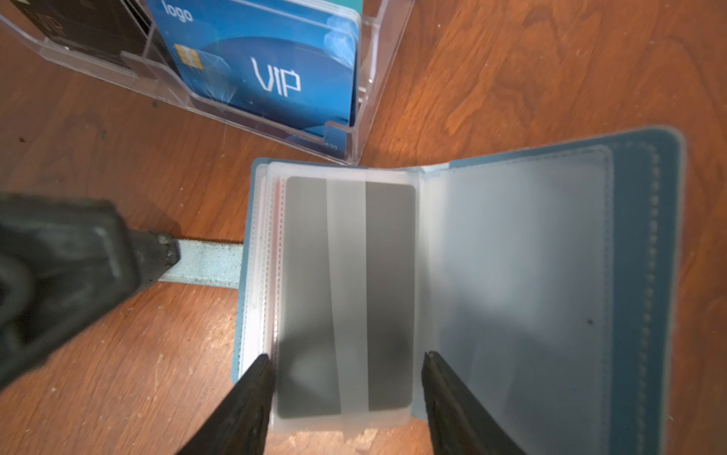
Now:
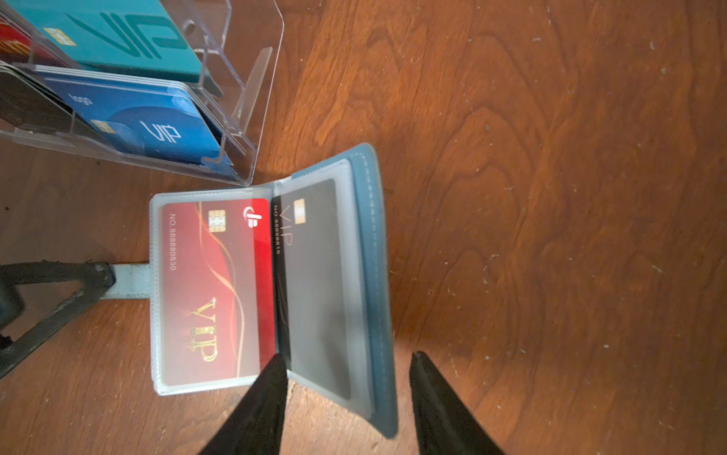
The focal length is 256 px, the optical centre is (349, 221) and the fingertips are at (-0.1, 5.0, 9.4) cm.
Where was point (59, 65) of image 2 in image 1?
out of view
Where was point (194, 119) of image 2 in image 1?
[340, 68]
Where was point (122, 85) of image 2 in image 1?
[258, 1]
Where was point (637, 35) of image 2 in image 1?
out of view
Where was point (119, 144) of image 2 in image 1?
[198, 84]
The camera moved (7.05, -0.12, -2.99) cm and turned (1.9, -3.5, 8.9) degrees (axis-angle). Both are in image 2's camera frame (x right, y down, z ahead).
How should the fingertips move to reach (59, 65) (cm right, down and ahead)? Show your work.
In image 1: out of view, so can't triangulate
Depth by eye ≈ 13.8 cm
Right of the camera ≈ -15.7 cm
Down from the camera ≈ -7.9 cm
From the fingertips = (right, down, depth) - fingertips = (-15.7, -7.9, 13.8) - (-0.1, 5.0, 9.4) = (-15.6, -12.9, 4.4) cm
Between the fingers? no
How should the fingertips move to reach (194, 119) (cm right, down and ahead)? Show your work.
In image 1: (340, 68)
Lens distortion: small
Without the rotation = (340, 68) rotated by (-1.9, 3.5, -8.9) degrees = (333, 82)
Shift in x = 333 - 194 = 139 px
Pixels from centre = 333 - 349 = -16 px
Depth = (focal length × move right - pixels from centre × move ahead) / shift = (256 × 7.05 - (-16) × (-2.99)) / 139 = (1804.8 - 47.84) / 139 = 1756.96 / 139 = 12.6 cm
Right of the camera ≈ -7.6 cm
Down from the camera ≈ -4.7 cm
From the fingertips = (right, down, depth) - fingertips = (-7.6, -4.7, 12.6) - (-0.1, 5.0, 9.4) = (-7.5, -9.7, 3.2) cm
Between the fingers? no
